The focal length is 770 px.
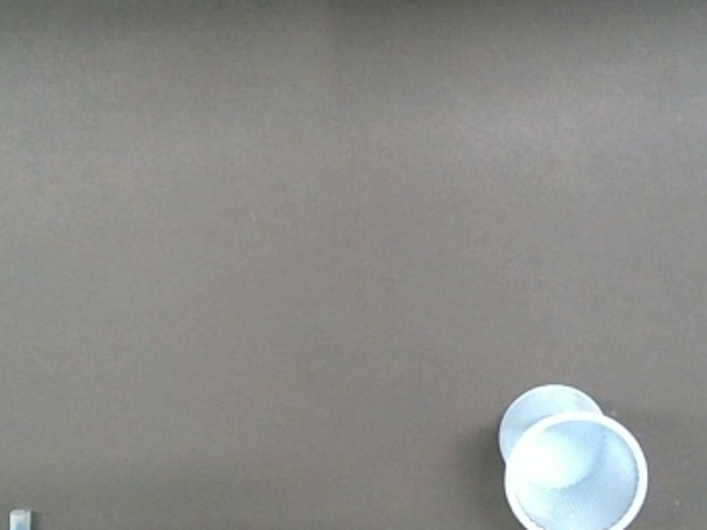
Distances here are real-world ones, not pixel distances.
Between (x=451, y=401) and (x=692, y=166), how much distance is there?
24.6 cm

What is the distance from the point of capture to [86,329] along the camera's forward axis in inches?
23.50

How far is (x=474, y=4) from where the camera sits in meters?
0.570

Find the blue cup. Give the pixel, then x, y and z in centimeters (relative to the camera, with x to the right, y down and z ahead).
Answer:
[572,475], at (16.5, 15.9, 56.9)

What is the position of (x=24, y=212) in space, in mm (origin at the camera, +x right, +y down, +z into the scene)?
(-252, -40, 596)

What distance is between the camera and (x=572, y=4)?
565 mm

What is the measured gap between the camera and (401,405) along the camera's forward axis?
0.584m

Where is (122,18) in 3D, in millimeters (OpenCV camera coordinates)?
(-171, -181, 586)

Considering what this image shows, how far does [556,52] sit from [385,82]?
0.410 feet

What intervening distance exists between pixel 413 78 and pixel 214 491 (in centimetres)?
35.0

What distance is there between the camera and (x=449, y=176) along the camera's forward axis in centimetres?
57.5

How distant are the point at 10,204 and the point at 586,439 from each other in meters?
0.471

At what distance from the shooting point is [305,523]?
0.592 metres

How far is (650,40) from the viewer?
1.847 feet

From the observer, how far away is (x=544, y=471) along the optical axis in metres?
0.569
